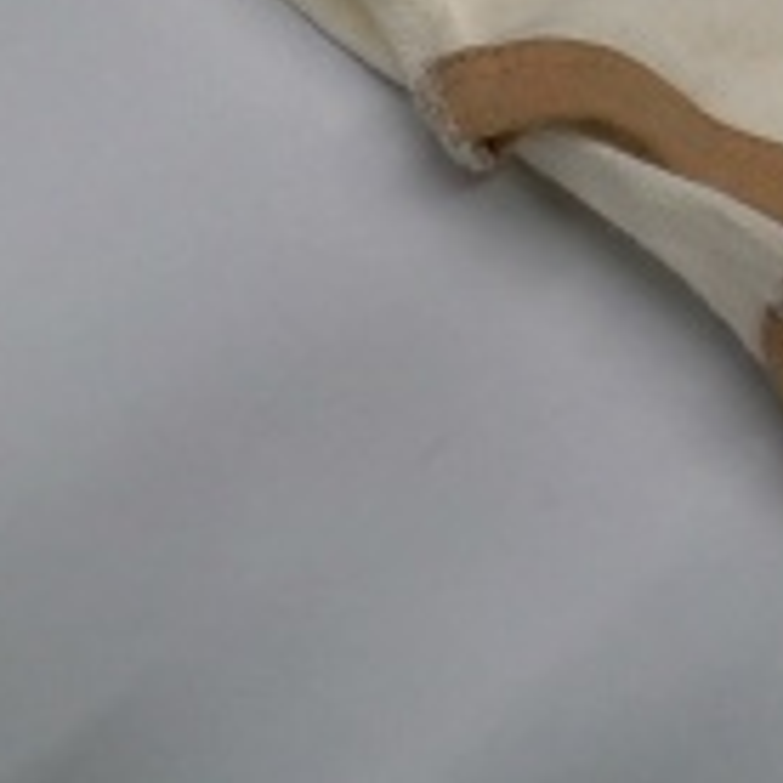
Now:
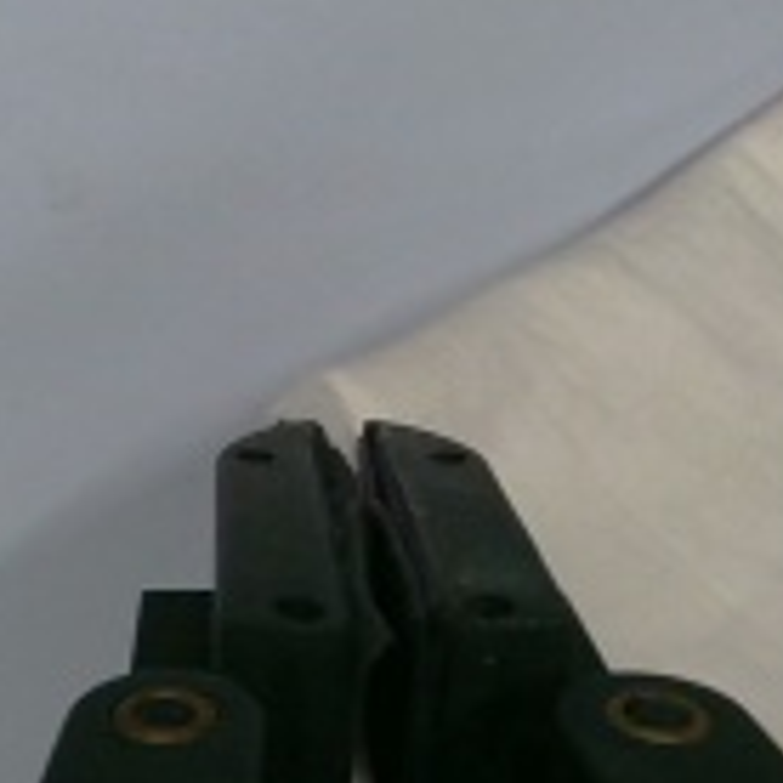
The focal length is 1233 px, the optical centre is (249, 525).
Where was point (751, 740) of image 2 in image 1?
on the gripper
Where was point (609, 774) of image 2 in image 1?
on the gripper
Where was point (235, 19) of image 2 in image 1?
out of view
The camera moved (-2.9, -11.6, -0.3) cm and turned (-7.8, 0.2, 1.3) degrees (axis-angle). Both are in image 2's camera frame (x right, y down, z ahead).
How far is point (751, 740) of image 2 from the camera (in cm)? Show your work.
Match in image 1: it moves with the camera, so can't triangulate
Depth ≈ 7.3 cm
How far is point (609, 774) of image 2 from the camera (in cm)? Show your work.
Match in image 1: it moves with the camera, so can't triangulate
Depth ≈ 7.0 cm
